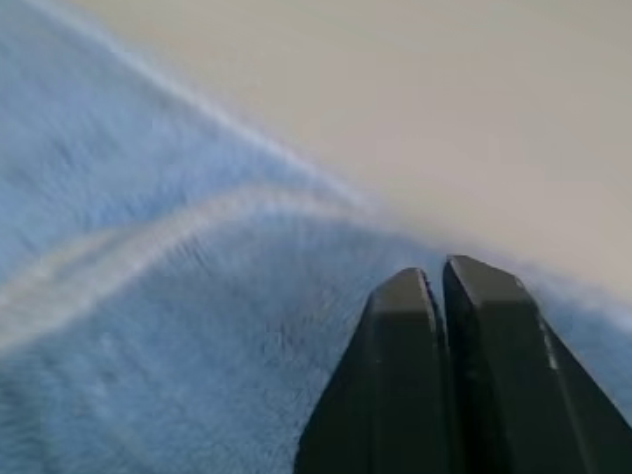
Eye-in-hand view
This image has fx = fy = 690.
how much further is the surface at (170,357) than the surface at (331,408) from the cam
Round it. Tell me briefly.
Answer:
Roughly 4 cm farther from the camera.
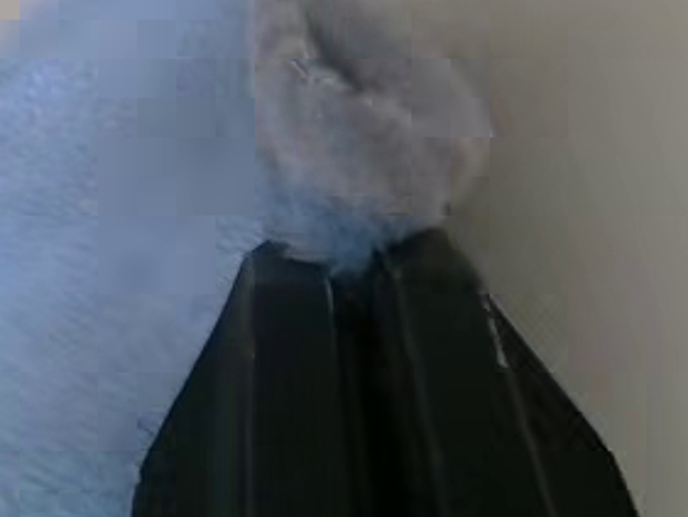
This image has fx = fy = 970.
how much further is the surface at (6,486) than the surface at (537,403) from the cam
Round it. Tell me briefly.
Answer:
Roughly 3 cm farther from the camera.
